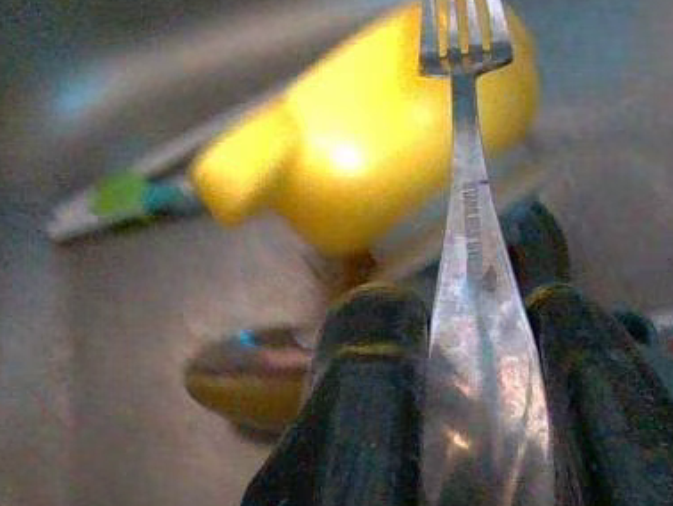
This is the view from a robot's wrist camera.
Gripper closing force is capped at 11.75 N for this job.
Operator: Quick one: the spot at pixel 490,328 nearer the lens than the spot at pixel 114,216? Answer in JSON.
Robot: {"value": true}
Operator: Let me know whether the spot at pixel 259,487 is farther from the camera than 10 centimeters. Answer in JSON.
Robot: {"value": false}
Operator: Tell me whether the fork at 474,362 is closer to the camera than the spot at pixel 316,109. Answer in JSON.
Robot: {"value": true}
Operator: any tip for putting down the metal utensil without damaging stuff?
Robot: Lower it slowly and keep the tines clear of the other items.
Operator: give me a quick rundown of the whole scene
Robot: A metal fork is held upright between dark gripper fingers, with its tines at the top of the frame. Behind it, out of focus, are a shiny yellow rounded object, a long thin item with a green patch, and a small brownish object. They're all on a dull grey-brown surface.
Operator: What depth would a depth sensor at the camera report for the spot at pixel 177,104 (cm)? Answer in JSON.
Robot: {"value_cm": 32.3}
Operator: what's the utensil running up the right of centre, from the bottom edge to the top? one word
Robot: Fork
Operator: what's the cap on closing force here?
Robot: The closing force is capped at 11.75 N.
